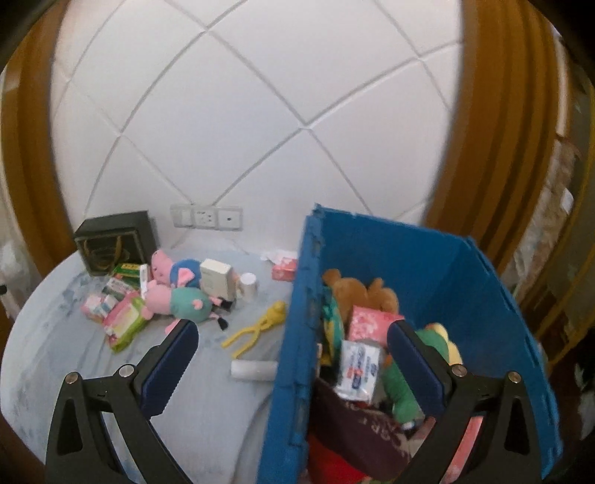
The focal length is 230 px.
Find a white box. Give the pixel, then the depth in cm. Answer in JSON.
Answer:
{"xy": [216, 279], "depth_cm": 53.3}

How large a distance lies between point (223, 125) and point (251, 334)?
56.6 centimetres

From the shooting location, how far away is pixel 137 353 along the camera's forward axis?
0.439 meters

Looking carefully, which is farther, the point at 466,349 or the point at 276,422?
the point at 466,349

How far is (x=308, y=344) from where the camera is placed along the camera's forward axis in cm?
21.0

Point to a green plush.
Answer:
(402, 387)

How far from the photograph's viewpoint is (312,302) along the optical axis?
0.844ft

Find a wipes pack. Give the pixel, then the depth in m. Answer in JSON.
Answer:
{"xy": [125, 324], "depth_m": 0.456}

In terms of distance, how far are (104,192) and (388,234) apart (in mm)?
965

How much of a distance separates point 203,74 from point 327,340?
0.712 meters

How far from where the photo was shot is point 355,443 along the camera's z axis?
0.606 feet

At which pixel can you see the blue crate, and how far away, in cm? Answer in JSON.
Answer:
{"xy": [298, 298], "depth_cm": 27.9}

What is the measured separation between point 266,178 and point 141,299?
1.605 ft

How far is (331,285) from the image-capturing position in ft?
1.704

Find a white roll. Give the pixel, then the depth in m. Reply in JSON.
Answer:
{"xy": [255, 371], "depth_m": 0.436}

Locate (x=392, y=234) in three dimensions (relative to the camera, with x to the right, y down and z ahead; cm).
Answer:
(22.3, -4.5, 47.8)

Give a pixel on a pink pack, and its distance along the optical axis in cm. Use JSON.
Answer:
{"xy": [374, 322], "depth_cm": 41.8}

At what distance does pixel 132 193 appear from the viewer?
65.2 cm

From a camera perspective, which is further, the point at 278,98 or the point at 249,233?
the point at 249,233

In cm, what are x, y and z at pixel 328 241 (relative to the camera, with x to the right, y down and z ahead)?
(8.1, -2.8, 50.9)

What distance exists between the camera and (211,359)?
0.474 metres

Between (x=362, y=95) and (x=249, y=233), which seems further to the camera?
(x=249, y=233)

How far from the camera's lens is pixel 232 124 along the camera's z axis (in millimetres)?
550
